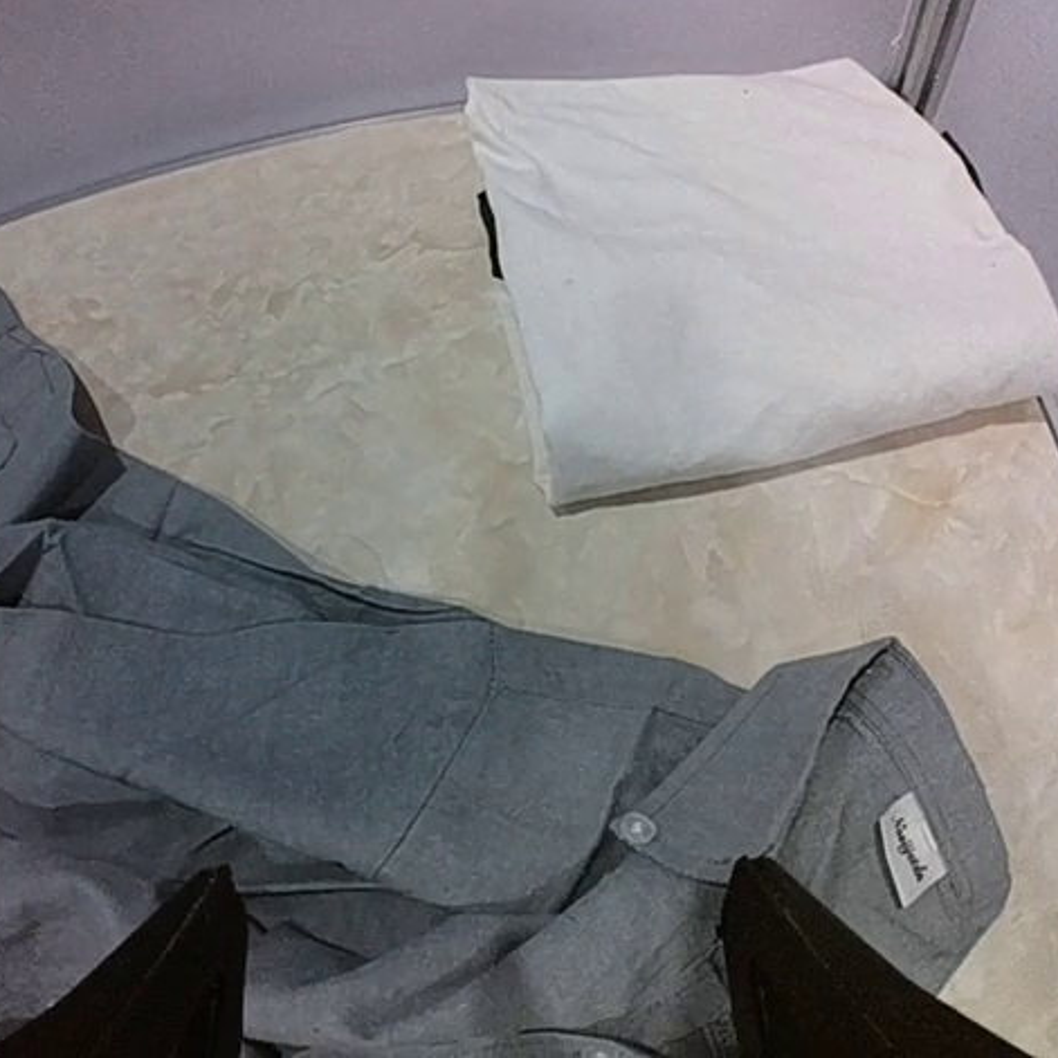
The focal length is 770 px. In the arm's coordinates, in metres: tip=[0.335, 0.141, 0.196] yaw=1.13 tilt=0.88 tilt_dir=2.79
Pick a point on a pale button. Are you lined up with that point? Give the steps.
Pale button: pixel (634, 827)
Where the gripper would land if it went straight down: (538, 876)
Gap right in the picture ≈ 0.031 m
Gap up in the picture ≈ 0.015 m
Picture right, in the arm's axes = (cos(yaw), sin(yaw)) = (cos(1.13), sin(1.13)) = (0.427, 0.904)
Picture up, in the arm's axes = (-sin(yaw), cos(yaw)) = (-0.904, 0.427)
Move = gap right · picture right + gap up · picture up = 0.031 · (0.427, 0.904) + 0.015 · (-0.904, 0.427) = (0.000, 0.034) m
Goal = tip + move = (0.335, 0.141) + (0.000, 0.034) = (0.335, 0.175) m
Distance to move = √(0.000² + 0.034²) = 0.034 m
Lined up (within 0.02 m)? 0.034 ≥ 0.02, so no
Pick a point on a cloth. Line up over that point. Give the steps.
Cloth: pixel (764, 272)
Where the gripper would land if it went straight down: (538, 876)
Gap right in the picture ≈ 0.116 m
Gap up in the picture ≈ 0.241 m
Picture right, in the arm's axes = (cos(yaw), sin(yaw)) = (cos(1.13), sin(1.13)) = (0.427, 0.904)
Picture up, in the arm's axes = (-sin(yaw), cos(yaw)) = (-0.904, 0.427)
Move = gap right · picture right + gap up · picture up = 0.116 · (0.427, 0.904) + 0.241 · (-0.904, 0.427) = (-0.168, 0.208) m
Goal = tip + move = (0.335, 0.141) + (-0.168, 0.208) = (0.167, 0.349) m
Distance to move = √((-0.168)² + 0.208²) = 0.267 m
Already lined up (within 0.02 m)? 0.267 ≥ 0.02, so no
